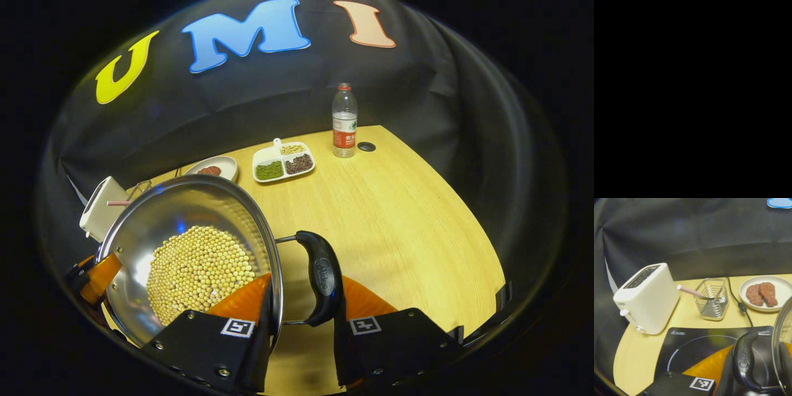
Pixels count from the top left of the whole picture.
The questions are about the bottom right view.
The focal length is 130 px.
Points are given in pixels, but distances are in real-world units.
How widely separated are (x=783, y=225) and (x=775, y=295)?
1.146 feet

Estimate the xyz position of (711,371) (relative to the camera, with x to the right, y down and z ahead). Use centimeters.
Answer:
(0.7, 7.3, 9.9)

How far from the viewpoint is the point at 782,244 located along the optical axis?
42.4 cm

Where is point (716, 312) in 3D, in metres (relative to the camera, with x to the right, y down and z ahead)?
(0.072, 0.055, 0.409)

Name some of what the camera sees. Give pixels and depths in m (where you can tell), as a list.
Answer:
- black induction cooktop (690, 344): 0.320 m
- wire basket (713, 298)
- white toaster (647, 298): 0.395 m
- cable (740, 304)

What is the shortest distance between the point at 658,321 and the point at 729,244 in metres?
0.446

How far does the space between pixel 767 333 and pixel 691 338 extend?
19.6cm

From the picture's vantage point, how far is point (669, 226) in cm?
54.1

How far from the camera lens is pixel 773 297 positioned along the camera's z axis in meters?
0.401

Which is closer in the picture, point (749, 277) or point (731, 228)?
point (731, 228)

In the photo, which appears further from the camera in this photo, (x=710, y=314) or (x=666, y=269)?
(x=666, y=269)

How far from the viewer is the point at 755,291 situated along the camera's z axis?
1.499ft

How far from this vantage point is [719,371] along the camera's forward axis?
96mm

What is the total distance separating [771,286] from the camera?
444 mm

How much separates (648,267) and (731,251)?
374 mm

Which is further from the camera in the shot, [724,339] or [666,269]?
[666,269]

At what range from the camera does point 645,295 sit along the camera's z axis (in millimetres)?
385

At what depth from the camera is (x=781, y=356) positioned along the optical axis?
3.86 inches
